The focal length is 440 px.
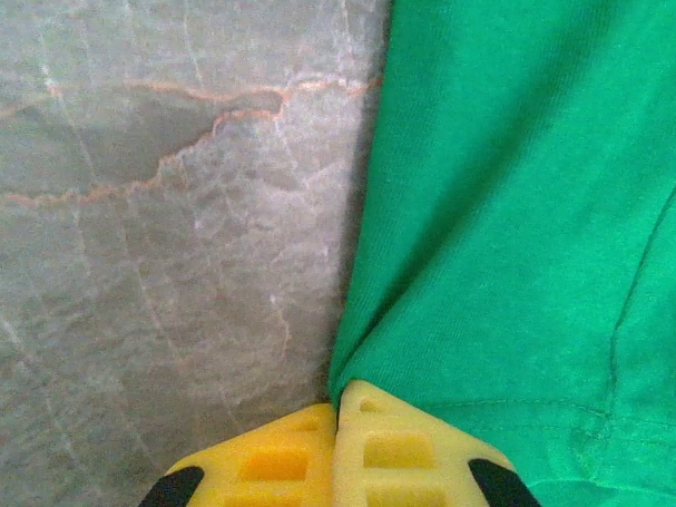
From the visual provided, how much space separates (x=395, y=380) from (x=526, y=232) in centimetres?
4.7

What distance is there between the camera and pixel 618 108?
0.109 meters

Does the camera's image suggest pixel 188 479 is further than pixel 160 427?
No

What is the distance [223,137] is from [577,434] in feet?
0.395

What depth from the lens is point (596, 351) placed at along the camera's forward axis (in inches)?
4.81

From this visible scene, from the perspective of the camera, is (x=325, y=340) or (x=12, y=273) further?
(x=325, y=340)

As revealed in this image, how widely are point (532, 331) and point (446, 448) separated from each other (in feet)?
0.184

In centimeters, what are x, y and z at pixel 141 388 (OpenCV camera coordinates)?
(-3.7, 2.5, 8.2)

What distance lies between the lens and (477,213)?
3.75 inches

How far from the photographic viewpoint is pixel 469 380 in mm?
105

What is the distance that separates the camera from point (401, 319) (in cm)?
9.3

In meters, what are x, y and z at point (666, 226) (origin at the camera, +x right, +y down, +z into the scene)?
(0.093, -0.008, 0.124)

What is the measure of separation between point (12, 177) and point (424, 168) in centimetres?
7.3

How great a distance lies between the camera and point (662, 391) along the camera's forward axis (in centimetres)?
13.4

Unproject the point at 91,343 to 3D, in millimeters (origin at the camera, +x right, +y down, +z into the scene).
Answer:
(-44, 16, 77)

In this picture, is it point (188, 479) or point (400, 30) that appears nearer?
point (188, 479)

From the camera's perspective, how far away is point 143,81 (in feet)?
0.238

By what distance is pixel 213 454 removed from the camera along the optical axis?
6.8 centimetres

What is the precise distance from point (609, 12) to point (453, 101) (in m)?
0.046

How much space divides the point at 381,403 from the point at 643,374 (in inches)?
3.74

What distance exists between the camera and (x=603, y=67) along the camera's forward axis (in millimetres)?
101
